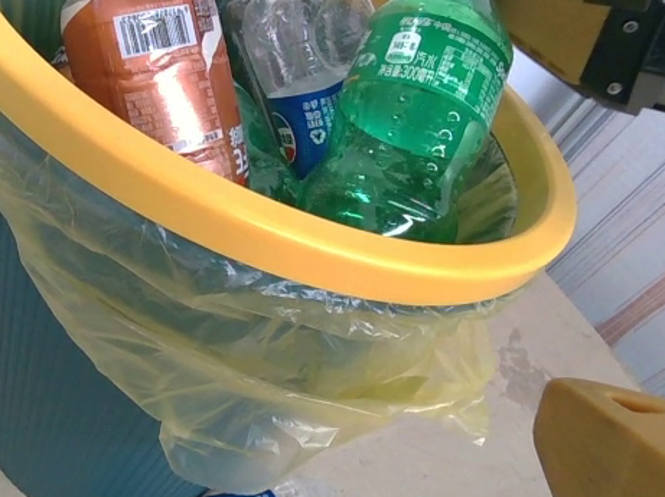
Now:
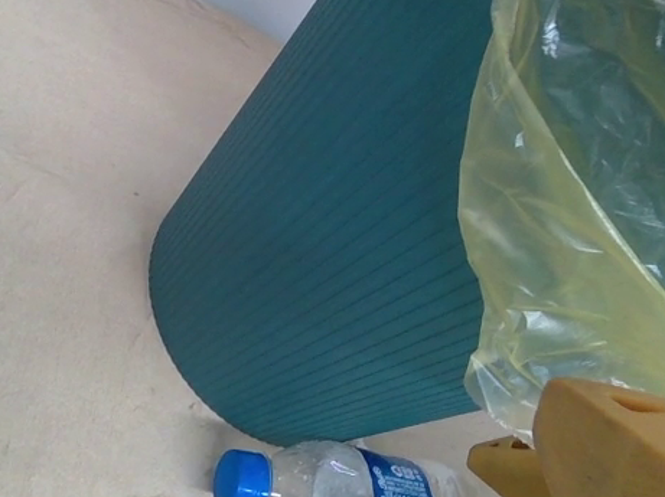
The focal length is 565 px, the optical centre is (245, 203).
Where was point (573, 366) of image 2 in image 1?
[226, 425]
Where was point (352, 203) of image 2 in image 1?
[47, 341]
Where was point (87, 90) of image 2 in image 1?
out of view
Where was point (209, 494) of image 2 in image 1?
out of view
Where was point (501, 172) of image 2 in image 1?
[80, 317]
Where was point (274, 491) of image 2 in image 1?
out of view
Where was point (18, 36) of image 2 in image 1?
out of view
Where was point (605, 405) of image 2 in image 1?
on the gripper
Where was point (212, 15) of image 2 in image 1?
out of view
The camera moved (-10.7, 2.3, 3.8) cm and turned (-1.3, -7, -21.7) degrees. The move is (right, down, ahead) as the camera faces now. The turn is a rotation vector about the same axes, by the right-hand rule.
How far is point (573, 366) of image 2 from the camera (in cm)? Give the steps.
Match in image 1: (226, 425)
Lens distortion: small
With the camera's turn undone = (226, 425) rotated by (1.3, 7, 21.7) degrees = (216, 400)
Disparity in x = 216 - 573 = -357 px
Pixels from centre = 216 - 245 = -29 px
Depth = (focal length * move right - pixels from centre * move ahead) / disparity = (565 * (-10.7) - (-29) * 3.8) / (-357) = (-6045.5 - (-110.2)) / (-357) = -5935.3 / (-357) = 16.6 cm
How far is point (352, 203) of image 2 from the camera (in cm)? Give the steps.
Match in image 1: (47, 341)
Lens distortion: small
With the camera's turn undone = (47, 341) rotated by (1.3, 7, 21.7) degrees = (88, 256)
Disparity in x = 88 - 352 = -264 px
Pixels from centre = 88 - 245 = -157 px
Depth = (focal length * move right - pixels from centre * move ahead) / disparity = (565 * (-10.7) - (-157) * 3.8) / (-264) = (-6045.5 - (-596.6)) / (-264) = -5448.9 / (-264) = 20.6 cm
